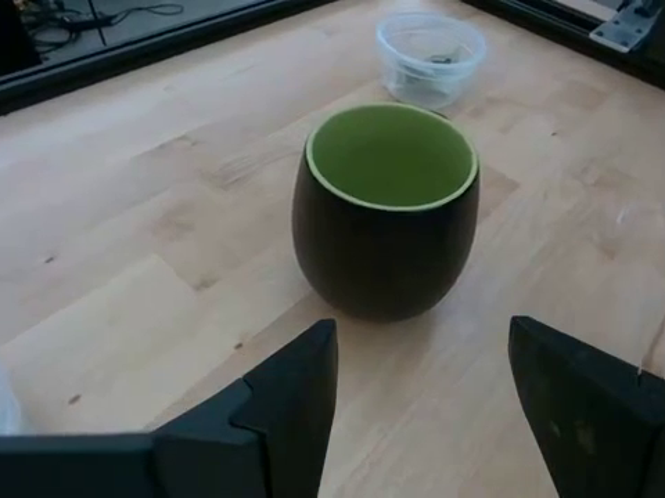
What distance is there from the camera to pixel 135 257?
305 mm

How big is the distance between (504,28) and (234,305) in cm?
50.5

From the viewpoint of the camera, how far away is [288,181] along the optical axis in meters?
0.357

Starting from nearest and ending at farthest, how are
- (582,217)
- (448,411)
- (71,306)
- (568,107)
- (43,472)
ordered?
(43,472), (448,411), (71,306), (582,217), (568,107)

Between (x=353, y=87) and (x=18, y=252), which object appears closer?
(x=18, y=252)

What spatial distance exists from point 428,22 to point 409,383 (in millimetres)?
384

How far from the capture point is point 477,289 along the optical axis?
296 millimetres

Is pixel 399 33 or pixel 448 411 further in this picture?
pixel 399 33

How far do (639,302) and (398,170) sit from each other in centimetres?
19.7

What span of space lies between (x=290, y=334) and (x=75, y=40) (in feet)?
6.529

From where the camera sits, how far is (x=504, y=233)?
33.0 centimetres

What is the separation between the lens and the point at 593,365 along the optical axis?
0.072 meters

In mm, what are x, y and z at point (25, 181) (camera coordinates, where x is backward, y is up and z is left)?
(-346, 48, 220)

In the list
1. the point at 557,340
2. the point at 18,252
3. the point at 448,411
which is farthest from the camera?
the point at 18,252

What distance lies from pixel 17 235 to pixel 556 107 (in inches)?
18.77

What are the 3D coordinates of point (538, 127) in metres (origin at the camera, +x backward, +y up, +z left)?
(-0.420, 0.119, -0.201)

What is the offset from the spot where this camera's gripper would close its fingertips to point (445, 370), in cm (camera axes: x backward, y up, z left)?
(-15.0, -5.1, -4.5)

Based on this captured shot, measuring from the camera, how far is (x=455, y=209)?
8.00 inches

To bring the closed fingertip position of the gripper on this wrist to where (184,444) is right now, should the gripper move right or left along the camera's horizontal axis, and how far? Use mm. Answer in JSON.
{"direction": "left", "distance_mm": 35}

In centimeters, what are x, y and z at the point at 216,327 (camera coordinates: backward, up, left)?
(-27.4, -4.7, 6.8)

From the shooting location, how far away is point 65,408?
0.793 feet

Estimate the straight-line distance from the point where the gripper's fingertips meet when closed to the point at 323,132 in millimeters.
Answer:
150

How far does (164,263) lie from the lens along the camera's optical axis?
0.302 m

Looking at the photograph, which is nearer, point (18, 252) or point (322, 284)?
point (322, 284)

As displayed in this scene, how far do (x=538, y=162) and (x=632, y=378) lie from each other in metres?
0.361

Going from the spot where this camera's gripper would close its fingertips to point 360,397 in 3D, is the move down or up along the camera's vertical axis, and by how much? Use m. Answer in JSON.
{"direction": "down", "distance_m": 0.062}

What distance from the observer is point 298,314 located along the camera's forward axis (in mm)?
281
